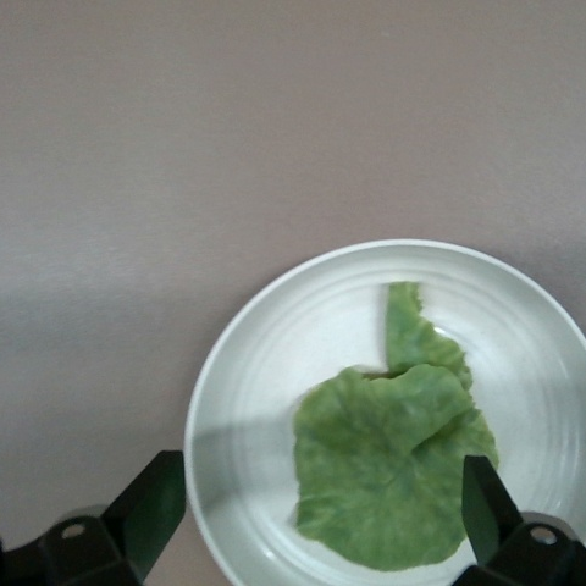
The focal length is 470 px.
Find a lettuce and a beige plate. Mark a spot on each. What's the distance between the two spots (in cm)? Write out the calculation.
Lettuce: at (386, 464), depth ≈ 22.6 cm
Beige plate: at (265, 355), depth ≈ 22.2 cm
Difference in the image plane ≈ 7.7 cm
Depth difference = 22.6 − 22.2 = 0.4 cm
Total distance = √(difference in the image plane² + depth difference²) = √(7.7² + 0.4²) = 7.7 cm
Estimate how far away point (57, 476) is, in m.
0.24
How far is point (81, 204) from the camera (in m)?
0.23
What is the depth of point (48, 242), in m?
0.23
